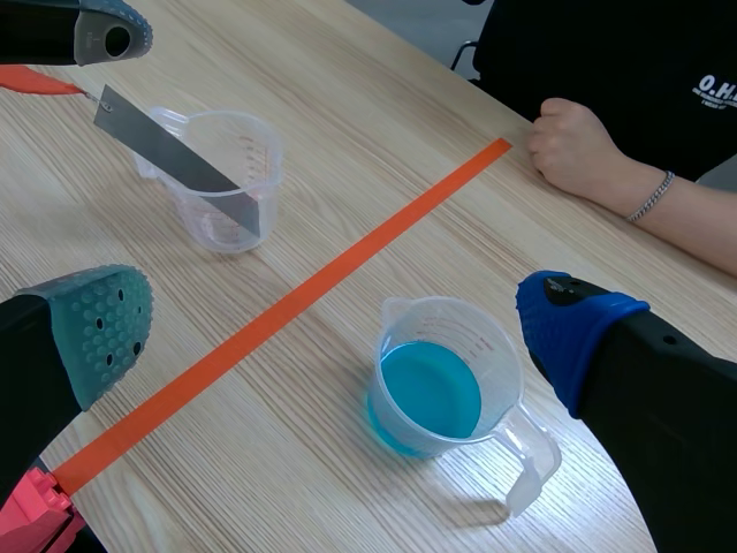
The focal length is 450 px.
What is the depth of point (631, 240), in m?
0.489
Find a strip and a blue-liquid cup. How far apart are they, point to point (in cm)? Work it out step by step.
Strip: at (142, 421), depth ~ 30.2 cm
Blue-liquid cup: at (446, 388), depth ~ 33.2 cm
Offset across the image ~ 21.0 cm
Depth offset = 33.2 - 30.2 = 3.0 cm
Total distance = sqrt(offset across the image**2 + depth offset**2) = sqrt(21.0**2 + 3.0**2) = 21.2 cm
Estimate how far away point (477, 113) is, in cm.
56.6
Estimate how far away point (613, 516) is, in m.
0.324
